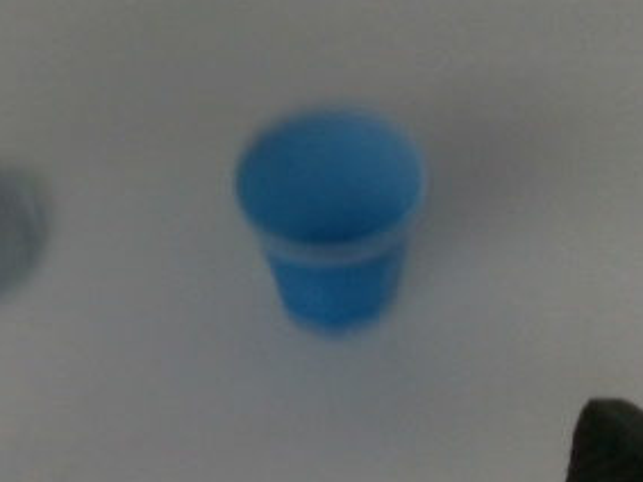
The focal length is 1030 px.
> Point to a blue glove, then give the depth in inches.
Not in the image.
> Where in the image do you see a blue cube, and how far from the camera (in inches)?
Not visible.
> Locate any cup with one point.
(330, 217)
> Taking 30 inches as the threshold, is the point at (46, 348) beyond it from the camera? (yes/no)
No.
